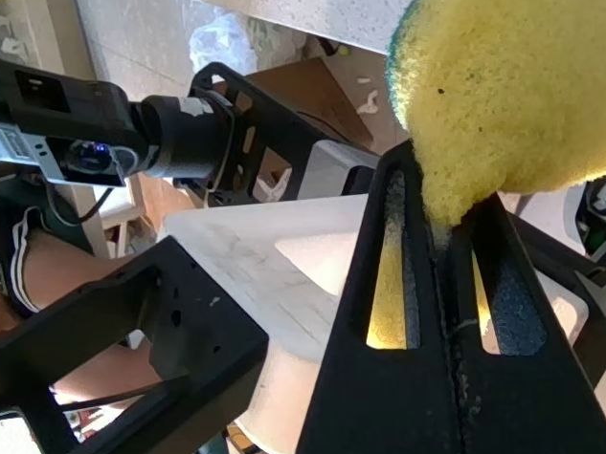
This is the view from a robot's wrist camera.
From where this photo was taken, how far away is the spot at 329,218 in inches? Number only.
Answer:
16.3
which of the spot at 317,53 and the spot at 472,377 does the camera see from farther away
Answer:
spot at 317,53
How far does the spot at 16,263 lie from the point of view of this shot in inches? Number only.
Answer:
53.1
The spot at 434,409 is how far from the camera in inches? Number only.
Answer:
3.3
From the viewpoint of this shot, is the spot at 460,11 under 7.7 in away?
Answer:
yes
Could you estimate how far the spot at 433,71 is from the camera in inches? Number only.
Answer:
3.9
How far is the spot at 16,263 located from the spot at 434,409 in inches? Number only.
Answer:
55.2
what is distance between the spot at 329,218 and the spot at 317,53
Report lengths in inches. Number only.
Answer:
62.6
